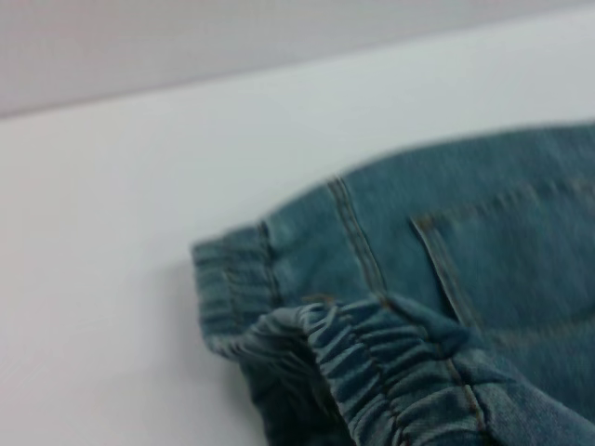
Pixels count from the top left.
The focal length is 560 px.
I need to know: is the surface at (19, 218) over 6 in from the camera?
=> Yes.
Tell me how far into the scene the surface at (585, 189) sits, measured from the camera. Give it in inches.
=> 13 in.
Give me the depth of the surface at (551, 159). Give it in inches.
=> 14 in.
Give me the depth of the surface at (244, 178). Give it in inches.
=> 14 in.
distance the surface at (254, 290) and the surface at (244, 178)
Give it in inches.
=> 4 in.
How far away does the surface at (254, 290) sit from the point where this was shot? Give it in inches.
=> 12 in.
